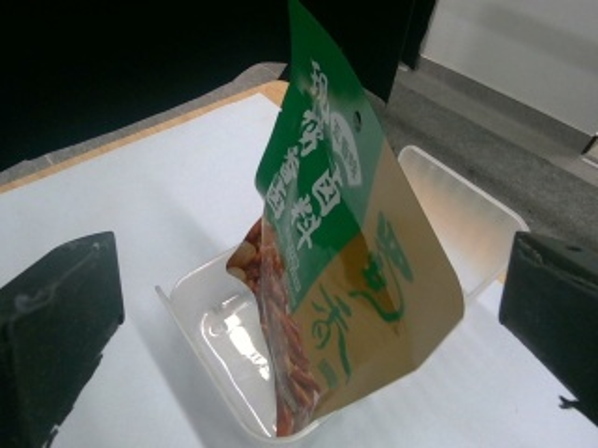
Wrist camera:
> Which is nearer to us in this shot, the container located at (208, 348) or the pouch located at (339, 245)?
The pouch is the nearer one.
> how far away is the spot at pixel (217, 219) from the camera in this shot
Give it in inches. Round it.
Looks like 16 inches.
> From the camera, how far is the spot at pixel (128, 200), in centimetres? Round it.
Estimated at 42 centimetres.
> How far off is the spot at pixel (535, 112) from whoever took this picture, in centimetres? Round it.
Its depth is about 162 centimetres.
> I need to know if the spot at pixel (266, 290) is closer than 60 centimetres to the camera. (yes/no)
yes
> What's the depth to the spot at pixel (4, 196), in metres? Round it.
The depth is 0.42 metres.
